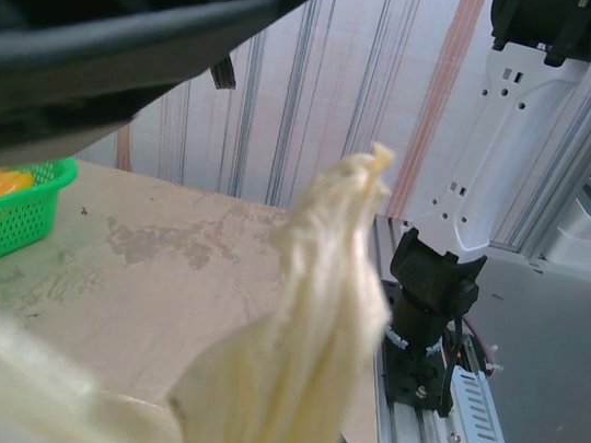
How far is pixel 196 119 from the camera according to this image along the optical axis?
29.69 inches

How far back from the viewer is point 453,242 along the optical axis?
43.3 centimetres

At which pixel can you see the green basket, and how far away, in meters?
[2, 219], 0.461 meters

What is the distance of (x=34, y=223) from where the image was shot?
508mm

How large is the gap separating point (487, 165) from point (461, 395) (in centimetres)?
25.3

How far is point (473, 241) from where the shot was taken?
42.6 cm

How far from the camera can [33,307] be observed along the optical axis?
1.458 feet

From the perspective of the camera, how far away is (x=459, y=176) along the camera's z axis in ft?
1.383

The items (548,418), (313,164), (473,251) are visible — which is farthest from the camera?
(313,164)

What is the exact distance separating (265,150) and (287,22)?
0.700 ft

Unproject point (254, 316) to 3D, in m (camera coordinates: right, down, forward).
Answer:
(-0.049, 0.114, 0.508)

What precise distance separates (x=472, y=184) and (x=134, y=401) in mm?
367

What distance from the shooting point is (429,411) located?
44.6 cm

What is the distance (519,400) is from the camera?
48.6cm

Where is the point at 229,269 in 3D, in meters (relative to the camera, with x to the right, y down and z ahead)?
(-0.090, 0.065, 0.574)

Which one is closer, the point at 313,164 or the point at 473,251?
the point at 473,251

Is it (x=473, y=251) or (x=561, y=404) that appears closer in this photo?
(x=473, y=251)

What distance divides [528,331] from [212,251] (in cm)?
44.8
